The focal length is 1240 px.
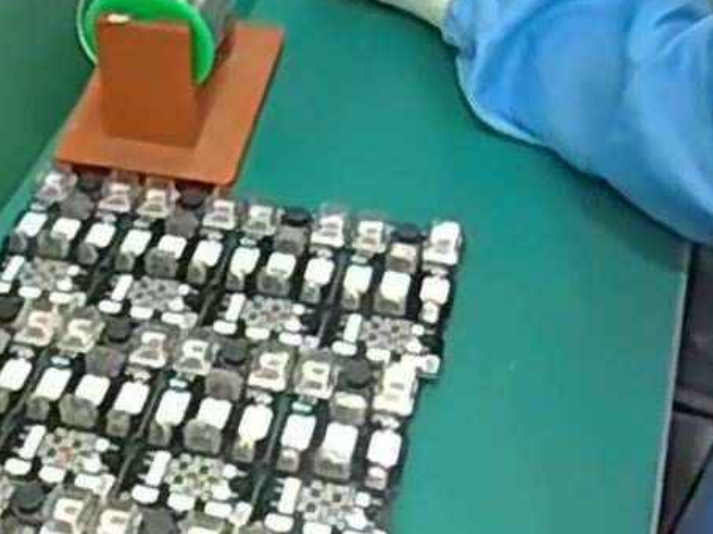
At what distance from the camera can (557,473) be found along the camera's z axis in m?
0.526

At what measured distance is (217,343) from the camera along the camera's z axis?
570mm

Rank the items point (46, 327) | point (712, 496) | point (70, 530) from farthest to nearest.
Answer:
point (712, 496) → point (46, 327) → point (70, 530)

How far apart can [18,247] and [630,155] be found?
30.1 centimetres

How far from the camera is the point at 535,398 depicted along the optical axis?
556 mm

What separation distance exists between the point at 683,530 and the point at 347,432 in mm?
554

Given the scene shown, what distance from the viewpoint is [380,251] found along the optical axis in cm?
61.4

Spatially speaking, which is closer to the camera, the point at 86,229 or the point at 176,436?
the point at 176,436

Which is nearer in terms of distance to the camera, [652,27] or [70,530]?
[70,530]

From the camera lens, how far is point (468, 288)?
0.602 m

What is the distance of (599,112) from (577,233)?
60 mm

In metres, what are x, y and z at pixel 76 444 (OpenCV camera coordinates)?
(-0.120, 0.076, 0.528)

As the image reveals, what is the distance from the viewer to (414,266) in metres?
0.609

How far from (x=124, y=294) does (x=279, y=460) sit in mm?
119

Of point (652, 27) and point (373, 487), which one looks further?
point (652, 27)

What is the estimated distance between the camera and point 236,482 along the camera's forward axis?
52.0 centimetres

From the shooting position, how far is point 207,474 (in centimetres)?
52.1

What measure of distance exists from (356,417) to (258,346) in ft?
0.189

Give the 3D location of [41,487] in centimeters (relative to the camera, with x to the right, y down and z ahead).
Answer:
(-13.1, 9.2, 51.4)

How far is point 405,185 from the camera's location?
661 millimetres

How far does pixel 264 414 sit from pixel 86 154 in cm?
19.4

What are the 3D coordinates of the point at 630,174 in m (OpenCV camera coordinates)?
(0.131, -0.045, 0.610)

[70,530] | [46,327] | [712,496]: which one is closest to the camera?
[70,530]
